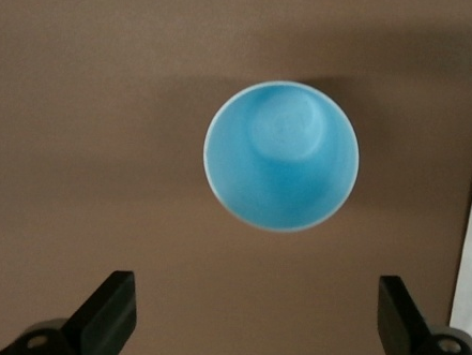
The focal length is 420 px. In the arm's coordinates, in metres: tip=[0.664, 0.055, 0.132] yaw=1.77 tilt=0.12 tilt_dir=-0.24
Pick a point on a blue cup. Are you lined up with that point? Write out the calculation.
Blue cup: pixel (282, 149)
Spot straight below the gripper: (279, 188)
Offset right in the picture ≈ 0.003 m
Offset up in the picture ≈ 0.029 m
Picture right, in the arm's axes = (cos(yaw), sin(yaw)) = (cos(1.77), sin(1.77)) = (-0.198, 0.980)
Picture up, in the arm's axes = (-sin(yaw), cos(yaw)) = (-0.980, -0.198)
Move = offset right × picture right + offset up × picture up = 0.003 × (-0.198, 0.980) + 0.029 × (-0.980, -0.198) = (-0.029, -0.003) m
Target = tip + move = (0.664, 0.055) + (-0.029, -0.003) = (0.635, 0.052) m
Length of the move = √((-0.029)² + (-0.003)²) = 0.029 m
Lined up (within 0.02 m)? 0.029 ≥ 0.02, so no
